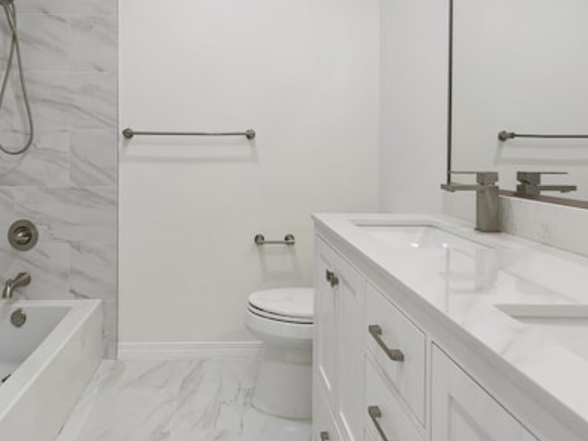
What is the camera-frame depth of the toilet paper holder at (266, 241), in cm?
256.6
